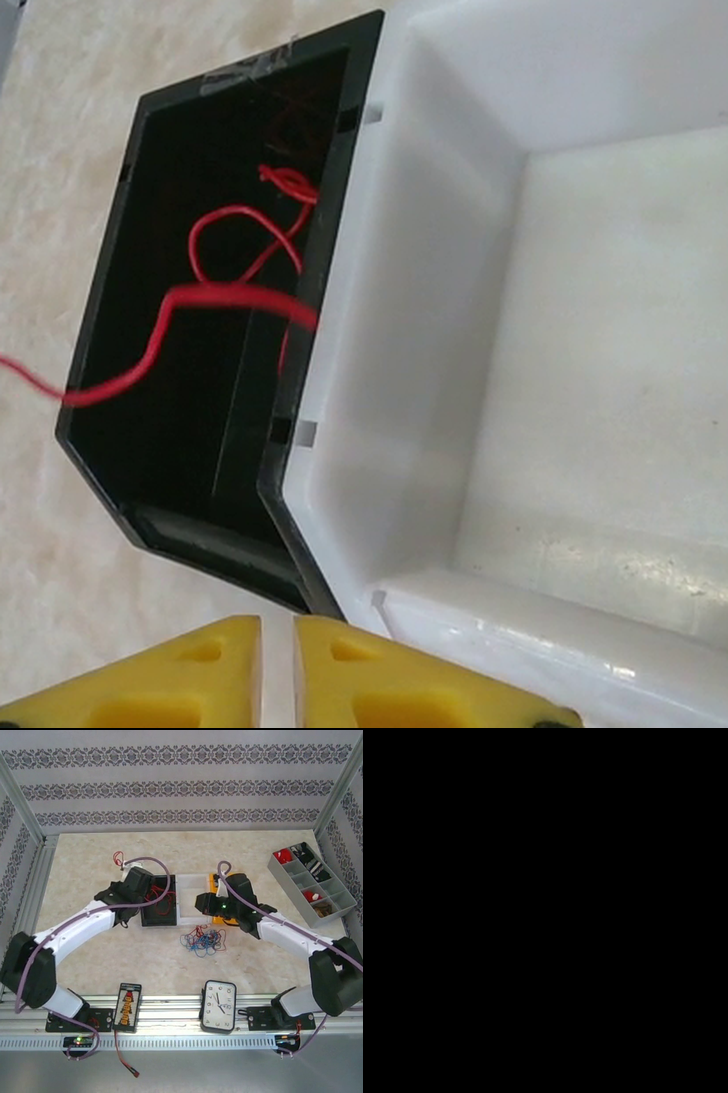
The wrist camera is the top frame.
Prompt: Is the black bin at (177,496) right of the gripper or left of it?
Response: left

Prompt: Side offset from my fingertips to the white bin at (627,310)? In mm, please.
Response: right 105 mm

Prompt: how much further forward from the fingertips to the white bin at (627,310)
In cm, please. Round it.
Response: 13 cm

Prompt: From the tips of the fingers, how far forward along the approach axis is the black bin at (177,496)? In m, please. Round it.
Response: 0.18 m

